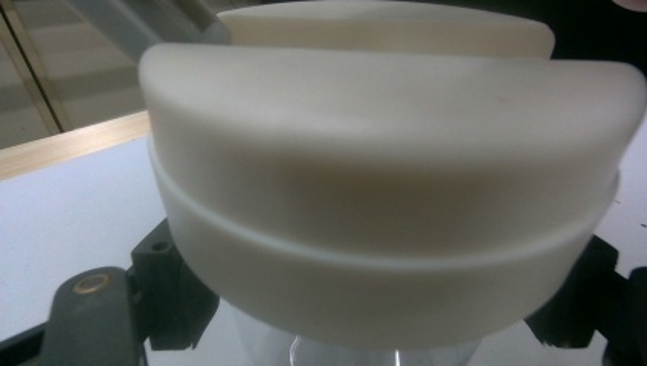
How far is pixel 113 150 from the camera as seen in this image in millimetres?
244

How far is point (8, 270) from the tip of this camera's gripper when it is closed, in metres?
0.165

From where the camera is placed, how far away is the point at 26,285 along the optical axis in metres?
0.147

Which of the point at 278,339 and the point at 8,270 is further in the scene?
the point at 8,270

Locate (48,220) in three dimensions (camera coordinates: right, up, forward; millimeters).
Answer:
(-152, -20, 181)

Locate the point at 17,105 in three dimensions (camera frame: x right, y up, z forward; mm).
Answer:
(-962, 244, 1033)

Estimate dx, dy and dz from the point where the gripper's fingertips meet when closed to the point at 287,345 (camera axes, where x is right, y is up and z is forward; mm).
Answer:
(-24, -55, 14)

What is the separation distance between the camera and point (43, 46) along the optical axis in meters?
1.023

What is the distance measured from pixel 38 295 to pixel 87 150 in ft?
0.600

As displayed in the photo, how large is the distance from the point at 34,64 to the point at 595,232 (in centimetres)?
140.5

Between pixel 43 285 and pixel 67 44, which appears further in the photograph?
pixel 67 44

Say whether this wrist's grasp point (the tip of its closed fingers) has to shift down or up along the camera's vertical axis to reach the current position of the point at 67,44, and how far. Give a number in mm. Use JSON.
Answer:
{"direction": "up", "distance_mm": 457}

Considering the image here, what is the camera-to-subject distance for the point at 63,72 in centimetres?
108.6

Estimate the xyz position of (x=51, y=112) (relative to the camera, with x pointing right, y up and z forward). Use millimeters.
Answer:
(-916, 240, 1103)

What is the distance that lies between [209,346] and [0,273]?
0.109 metres

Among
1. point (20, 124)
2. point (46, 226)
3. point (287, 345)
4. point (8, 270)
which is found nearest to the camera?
point (287, 345)

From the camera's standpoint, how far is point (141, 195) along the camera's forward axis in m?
0.203

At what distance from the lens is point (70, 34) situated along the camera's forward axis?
1.061 metres

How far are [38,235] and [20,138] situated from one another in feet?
4.068

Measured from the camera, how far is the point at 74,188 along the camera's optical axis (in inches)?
8.08

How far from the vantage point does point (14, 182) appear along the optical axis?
208mm

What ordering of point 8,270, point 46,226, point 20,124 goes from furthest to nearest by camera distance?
point 20,124 → point 46,226 → point 8,270

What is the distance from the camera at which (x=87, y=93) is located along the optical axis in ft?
3.811

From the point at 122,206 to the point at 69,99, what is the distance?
1241mm

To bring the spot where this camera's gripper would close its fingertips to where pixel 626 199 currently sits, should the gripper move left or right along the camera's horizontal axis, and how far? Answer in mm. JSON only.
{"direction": "right", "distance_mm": 195}

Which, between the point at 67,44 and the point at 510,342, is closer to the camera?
the point at 510,342

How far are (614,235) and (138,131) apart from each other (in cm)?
37.9
